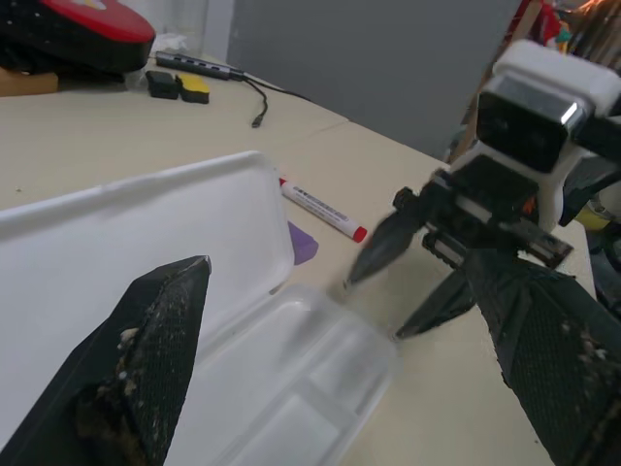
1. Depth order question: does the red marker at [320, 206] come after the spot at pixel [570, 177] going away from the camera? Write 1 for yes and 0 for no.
1
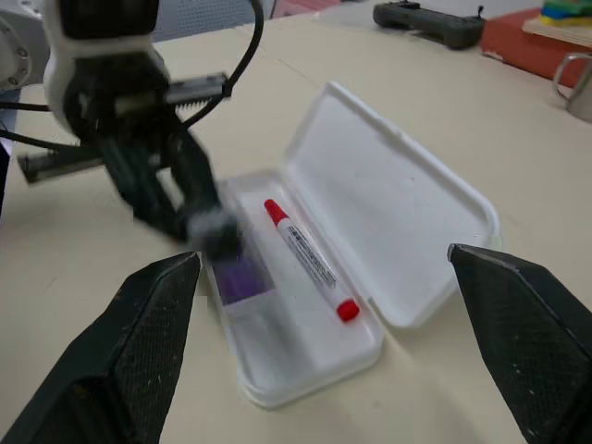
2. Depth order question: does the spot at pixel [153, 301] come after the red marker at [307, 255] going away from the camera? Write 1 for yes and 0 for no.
0
